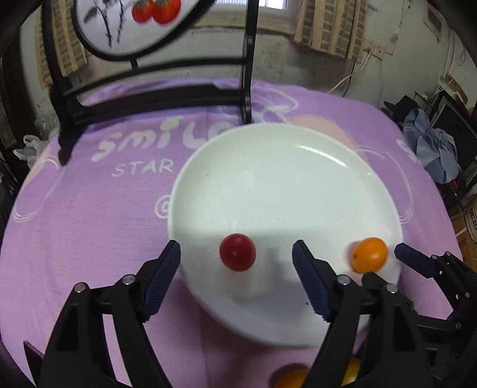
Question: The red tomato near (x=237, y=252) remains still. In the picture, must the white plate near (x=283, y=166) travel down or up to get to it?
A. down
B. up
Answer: A

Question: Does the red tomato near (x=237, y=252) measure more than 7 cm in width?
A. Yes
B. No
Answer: B

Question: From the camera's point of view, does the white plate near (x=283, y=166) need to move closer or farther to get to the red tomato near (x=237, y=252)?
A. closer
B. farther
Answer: A

